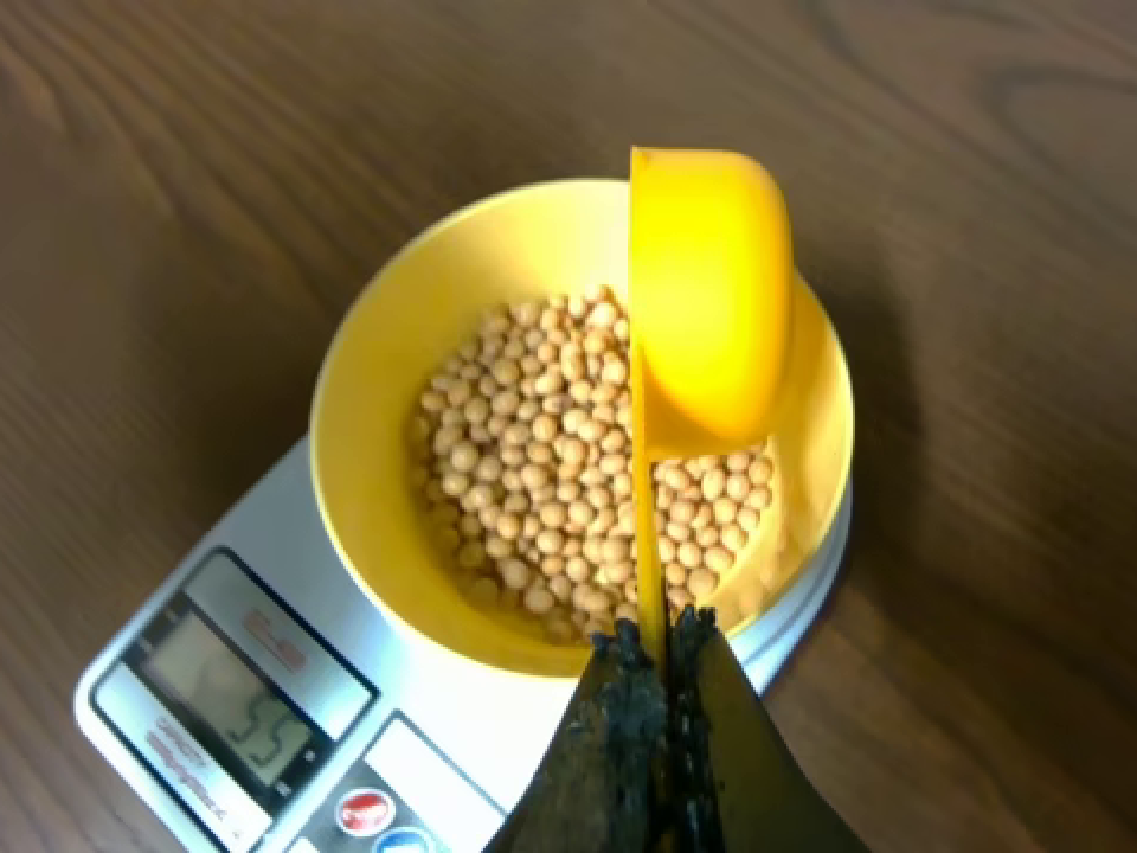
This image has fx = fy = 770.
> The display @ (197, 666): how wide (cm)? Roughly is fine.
2 centimetres
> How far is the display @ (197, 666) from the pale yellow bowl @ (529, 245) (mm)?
149 millimetres
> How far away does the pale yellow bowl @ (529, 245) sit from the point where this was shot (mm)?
199 millimetres
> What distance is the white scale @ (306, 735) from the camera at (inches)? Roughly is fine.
8 inches
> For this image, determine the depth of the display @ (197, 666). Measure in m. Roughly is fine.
0.21 metres
